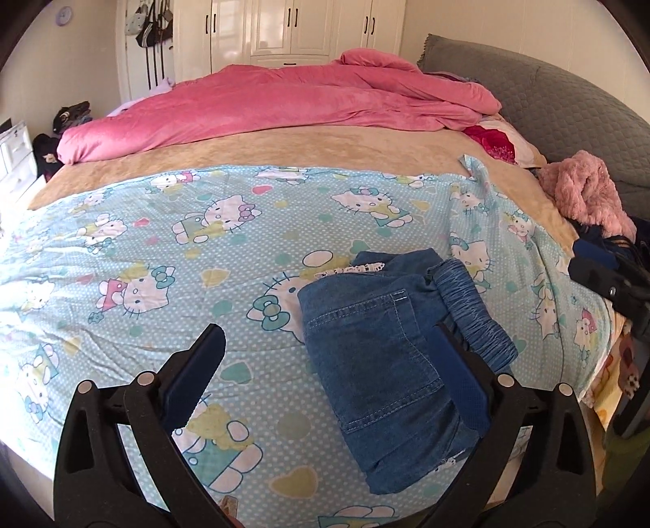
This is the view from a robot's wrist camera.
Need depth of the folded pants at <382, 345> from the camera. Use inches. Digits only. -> 7.2
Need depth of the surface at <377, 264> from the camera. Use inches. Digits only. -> 10.0
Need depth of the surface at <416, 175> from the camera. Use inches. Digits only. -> 19.4
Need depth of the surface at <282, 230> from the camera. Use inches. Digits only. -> 13.0
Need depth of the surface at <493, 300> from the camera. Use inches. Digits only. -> 10.6
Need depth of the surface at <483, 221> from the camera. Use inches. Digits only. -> 15.1
